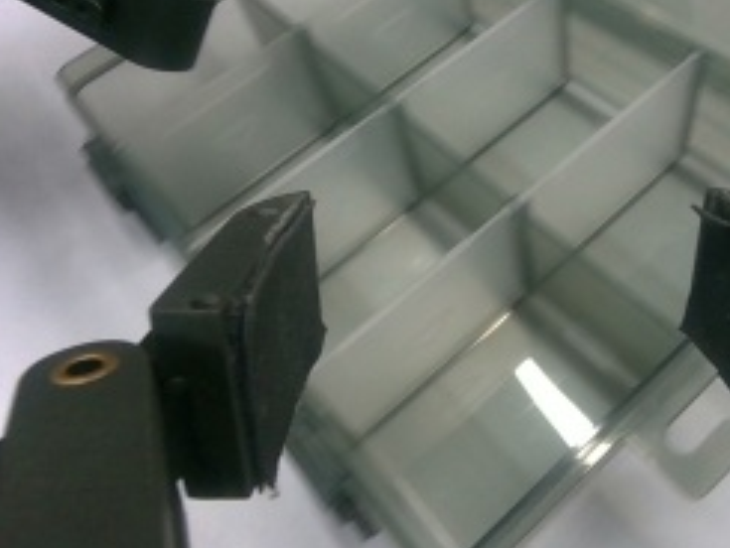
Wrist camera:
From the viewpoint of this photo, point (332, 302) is 0.20 m away.
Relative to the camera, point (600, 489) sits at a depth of 0.15 m.
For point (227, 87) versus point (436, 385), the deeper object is point (227, 87).
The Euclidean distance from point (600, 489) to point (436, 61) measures 0.16 m.
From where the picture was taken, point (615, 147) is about 0.16 m away.
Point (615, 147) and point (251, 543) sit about 0.13 m from each other.
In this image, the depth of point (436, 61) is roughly 0.23 m.
